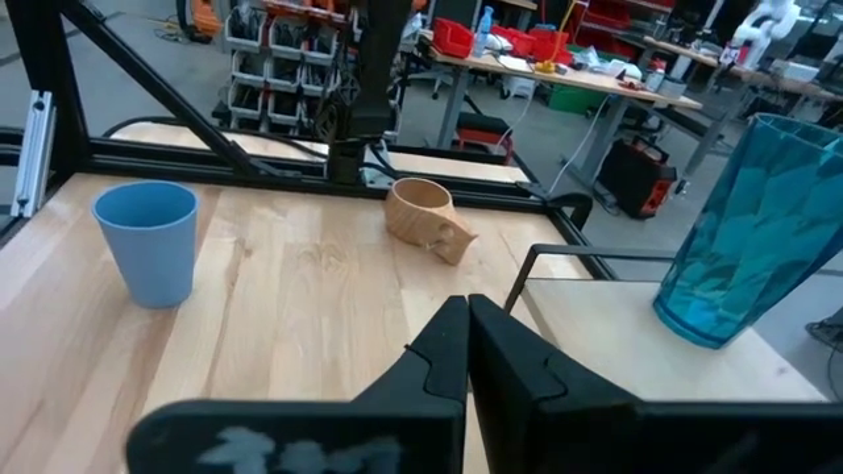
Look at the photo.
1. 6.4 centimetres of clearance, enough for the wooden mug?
no
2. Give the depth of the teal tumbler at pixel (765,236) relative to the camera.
roughly 27.2 centimetres
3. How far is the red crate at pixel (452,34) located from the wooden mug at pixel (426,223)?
roughly 187.6 centimetres
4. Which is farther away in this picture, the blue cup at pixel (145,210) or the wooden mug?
the wooden mug
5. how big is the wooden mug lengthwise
roughly 13.5 centimetres
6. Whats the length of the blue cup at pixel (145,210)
roughly 12.1 centimetres
